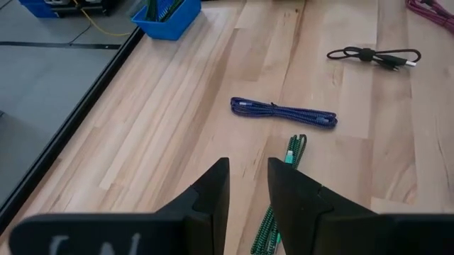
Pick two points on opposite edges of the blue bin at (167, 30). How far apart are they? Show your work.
Real size ≈ 13.2 cm
Edges: (139, 26), (195, 17)
Apparent size = √((195 − 139)² + (26 − 17)²) = 57 px
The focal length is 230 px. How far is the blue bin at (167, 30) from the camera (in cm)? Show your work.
Depth = focal length × real size ÷ apparent size = 230 × 13.2 ÷ 57 = 53.3 cm
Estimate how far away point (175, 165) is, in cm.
36.3
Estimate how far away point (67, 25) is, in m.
2.771
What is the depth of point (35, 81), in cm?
228.3
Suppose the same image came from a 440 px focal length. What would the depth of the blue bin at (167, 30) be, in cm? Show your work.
Depth = focal length × real size ÷ apparent size = 440 × 13.2 ÷ 57 = 101.9 cm
